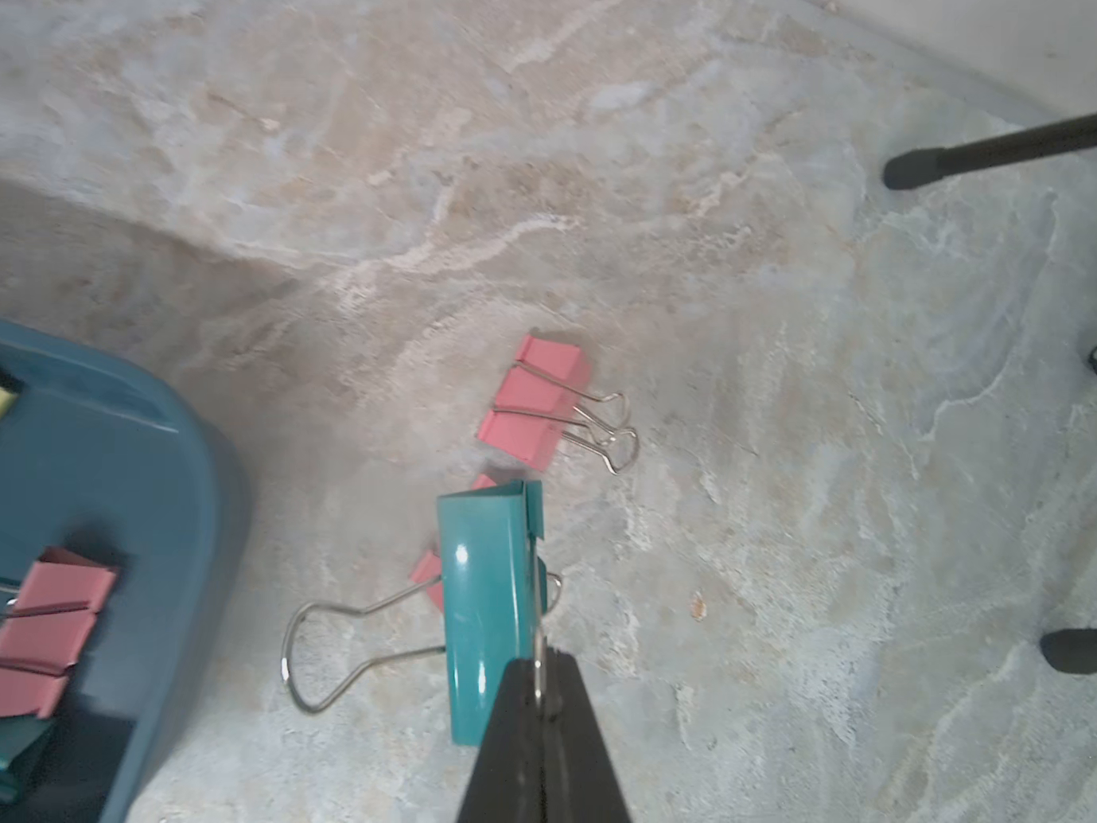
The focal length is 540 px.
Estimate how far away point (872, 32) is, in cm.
32.7
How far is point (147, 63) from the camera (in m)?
0.246
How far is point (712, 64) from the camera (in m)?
0.291
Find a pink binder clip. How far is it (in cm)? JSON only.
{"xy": [536, 407], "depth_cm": 22.9}
